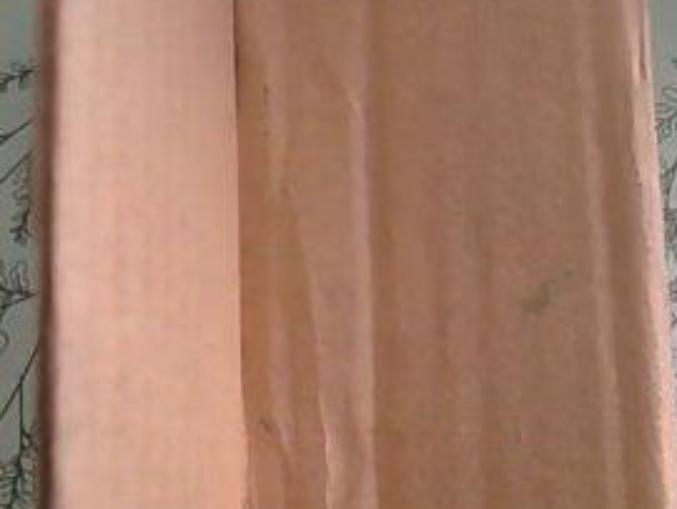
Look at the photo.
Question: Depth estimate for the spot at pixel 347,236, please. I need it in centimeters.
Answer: About 8.0cm.

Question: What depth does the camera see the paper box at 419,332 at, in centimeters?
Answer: About 7.8cm.

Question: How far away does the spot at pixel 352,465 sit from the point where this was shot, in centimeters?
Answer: About 7.6cm.

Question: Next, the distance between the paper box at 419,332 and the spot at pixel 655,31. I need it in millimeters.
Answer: About 146mm.

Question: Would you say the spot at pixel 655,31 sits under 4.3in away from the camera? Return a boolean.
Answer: False

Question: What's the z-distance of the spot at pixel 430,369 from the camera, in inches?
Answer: About 3.1in.

